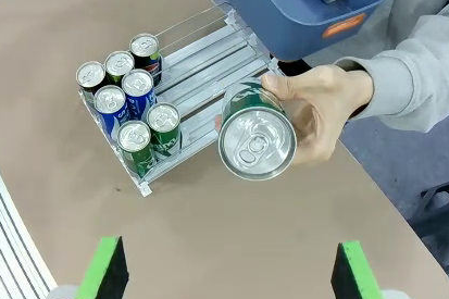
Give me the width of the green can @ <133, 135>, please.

1.8 inches

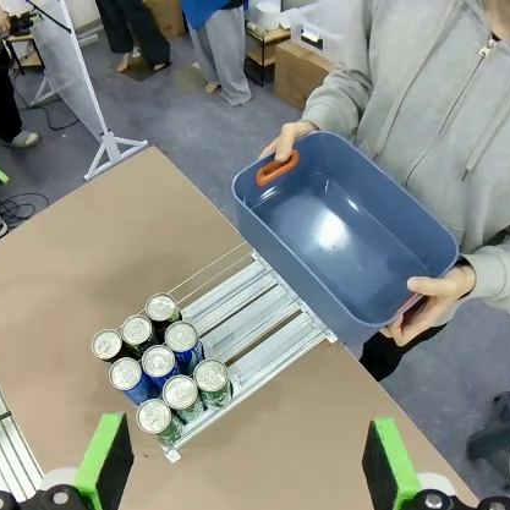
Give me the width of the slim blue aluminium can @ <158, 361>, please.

2.0 inches

